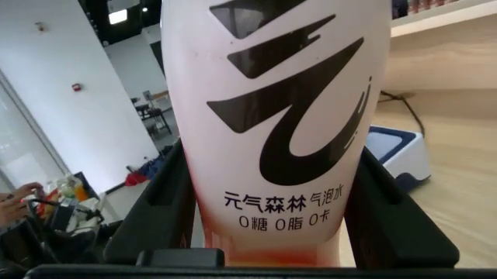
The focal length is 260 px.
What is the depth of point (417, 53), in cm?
60.9
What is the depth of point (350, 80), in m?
0.06
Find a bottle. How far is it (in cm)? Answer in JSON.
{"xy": [275, 63], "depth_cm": 5.7}
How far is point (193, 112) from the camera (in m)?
0.07
